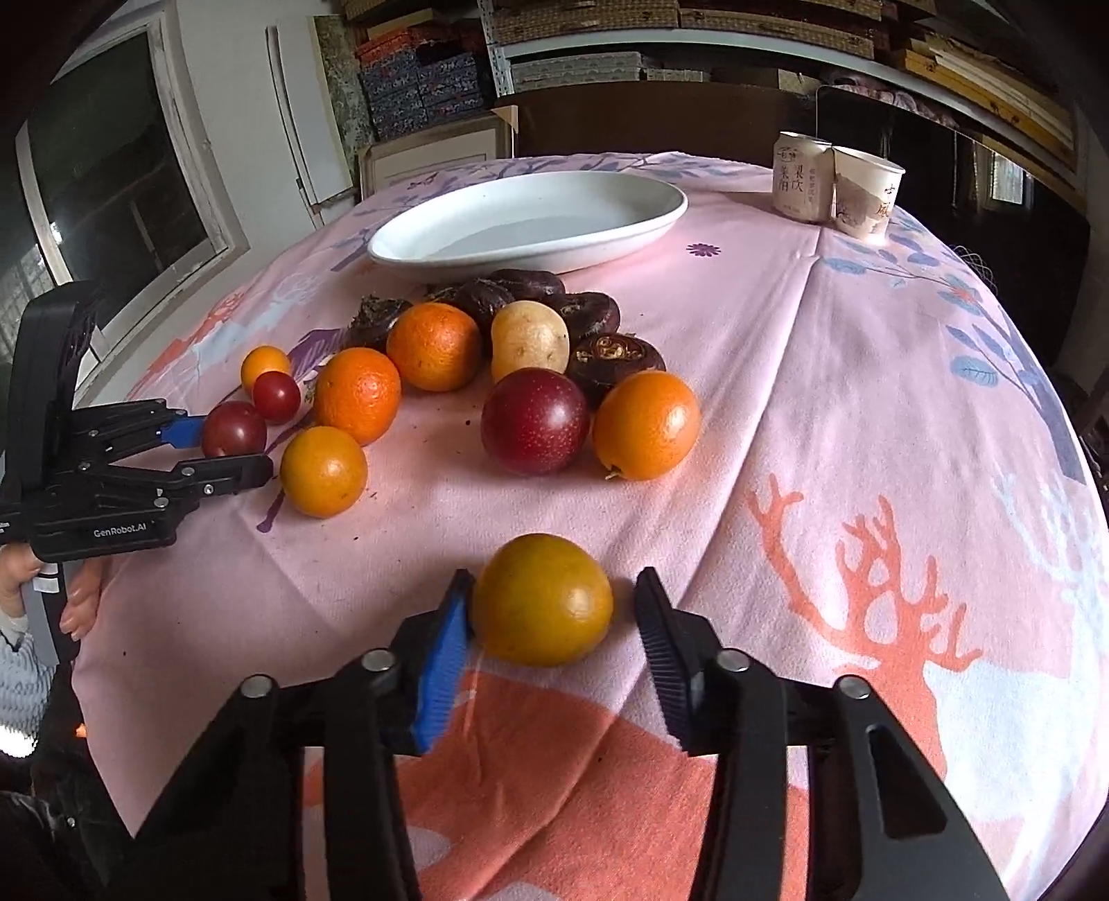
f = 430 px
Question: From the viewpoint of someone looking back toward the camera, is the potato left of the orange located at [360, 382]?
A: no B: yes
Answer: B

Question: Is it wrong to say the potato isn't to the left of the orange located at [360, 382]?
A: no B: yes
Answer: A

